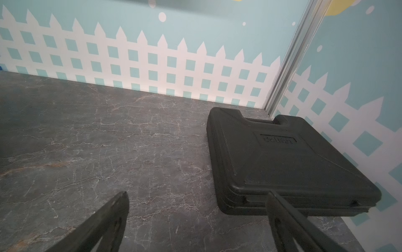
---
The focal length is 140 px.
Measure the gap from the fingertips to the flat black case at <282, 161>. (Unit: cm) 17.4 centimeters
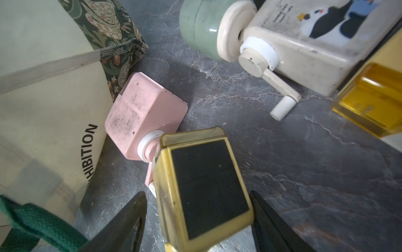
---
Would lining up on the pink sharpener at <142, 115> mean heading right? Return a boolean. false
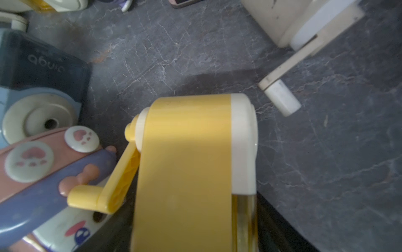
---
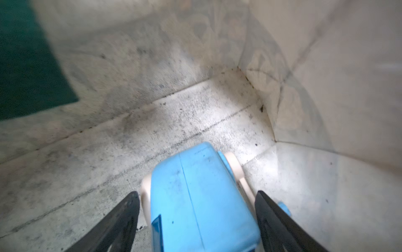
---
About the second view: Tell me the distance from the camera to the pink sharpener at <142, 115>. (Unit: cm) 13.7 centimeters
